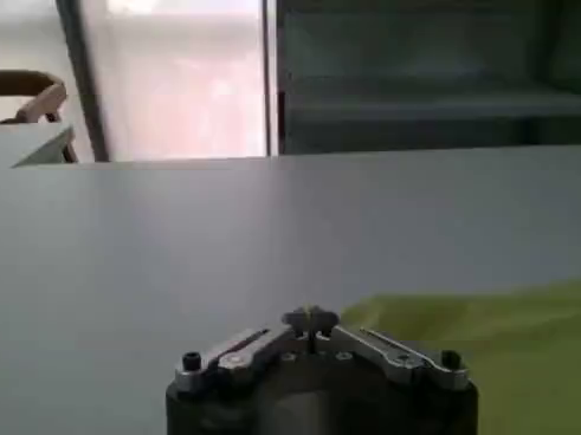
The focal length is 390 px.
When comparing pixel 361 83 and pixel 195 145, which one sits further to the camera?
pixel 195 145

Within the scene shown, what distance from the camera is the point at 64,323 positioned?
0.232m

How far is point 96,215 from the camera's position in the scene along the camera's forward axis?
0.352 m

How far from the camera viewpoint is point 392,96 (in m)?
1.080

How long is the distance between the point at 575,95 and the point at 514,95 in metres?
0.191

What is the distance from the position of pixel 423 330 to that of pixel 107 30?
157.1cm

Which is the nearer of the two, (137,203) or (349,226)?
(349,226)

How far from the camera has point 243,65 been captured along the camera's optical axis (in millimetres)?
1466

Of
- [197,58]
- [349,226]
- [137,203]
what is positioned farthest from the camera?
[197,58]

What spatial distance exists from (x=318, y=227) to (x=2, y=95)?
5.015 feet

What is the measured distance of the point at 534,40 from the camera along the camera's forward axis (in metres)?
1.323

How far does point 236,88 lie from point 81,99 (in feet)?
1.961

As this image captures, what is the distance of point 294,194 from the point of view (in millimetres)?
392

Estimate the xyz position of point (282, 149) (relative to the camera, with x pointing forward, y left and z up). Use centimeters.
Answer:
(92.5, 2.0, 16.0)

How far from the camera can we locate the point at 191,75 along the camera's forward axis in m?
1.476

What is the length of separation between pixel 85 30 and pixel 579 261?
1.622 meters

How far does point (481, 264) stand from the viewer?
0.286 meters

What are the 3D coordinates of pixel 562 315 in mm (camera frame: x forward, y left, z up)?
(238, -166, -60)

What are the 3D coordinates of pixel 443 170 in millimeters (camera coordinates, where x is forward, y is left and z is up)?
(449, -175, 53)

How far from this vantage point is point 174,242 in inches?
12.26

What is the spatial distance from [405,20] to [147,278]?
1.286 metres

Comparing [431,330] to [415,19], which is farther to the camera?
[415,19]

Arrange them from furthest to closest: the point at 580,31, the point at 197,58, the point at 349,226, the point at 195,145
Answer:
the point at 195,145 → the point at 197,58 → the point at 580,31 → the point at 349,226
